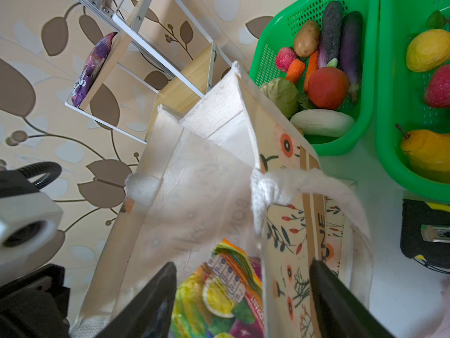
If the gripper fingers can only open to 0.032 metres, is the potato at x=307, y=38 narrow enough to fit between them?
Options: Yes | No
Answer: No
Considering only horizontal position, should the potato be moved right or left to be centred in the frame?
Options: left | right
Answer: left
